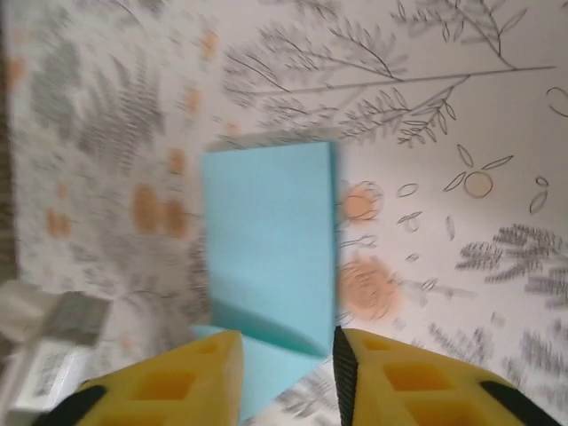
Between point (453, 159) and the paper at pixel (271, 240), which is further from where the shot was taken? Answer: the paper at pixel (271, 240)
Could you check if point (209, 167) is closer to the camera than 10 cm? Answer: no
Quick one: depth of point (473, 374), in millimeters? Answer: 65 mm
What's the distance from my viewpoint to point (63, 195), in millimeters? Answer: 376 mm
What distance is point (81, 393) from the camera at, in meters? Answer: 0.060 m
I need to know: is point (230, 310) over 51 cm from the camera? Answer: no
